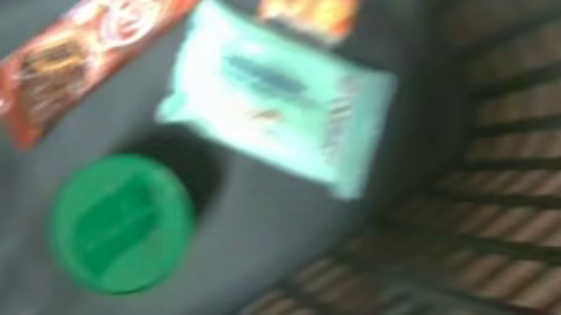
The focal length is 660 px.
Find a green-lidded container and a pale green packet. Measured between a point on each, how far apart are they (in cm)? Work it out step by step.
Green-lidded container: pixel (126, 213), depth ≈ 30.8 cm
Pale green packet: pixel (269, 95), depth ≈ 39.5 cm
Gap in the image plane ≈ 9.4 cm
Depth gap = 39.5 - 30.8 = 8.7 cm
Total distance = √(gap in the image plane² + depth gap²) = √(9.4² + 8.7²) = 12.8 cm
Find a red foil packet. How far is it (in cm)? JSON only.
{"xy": [49, 73], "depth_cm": 37.1}
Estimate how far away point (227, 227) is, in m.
0.397
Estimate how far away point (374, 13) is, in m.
0.428
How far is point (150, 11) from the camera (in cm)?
38.5
